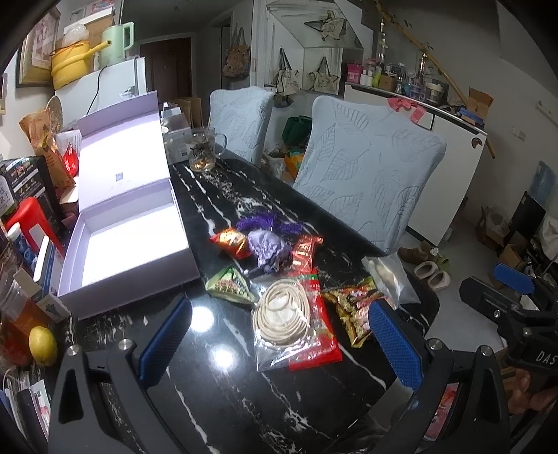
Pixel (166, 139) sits 0.475 meters from the camera.
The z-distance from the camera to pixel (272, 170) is 1.889 meters.
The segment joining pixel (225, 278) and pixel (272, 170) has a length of 1.753 meters.
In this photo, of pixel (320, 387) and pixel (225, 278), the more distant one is pixel (225, 278).
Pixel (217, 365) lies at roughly 0.195 meters from the camera.
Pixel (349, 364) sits 0.199 meters from the camera.
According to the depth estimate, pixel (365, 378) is 0.185 meters from the camera.
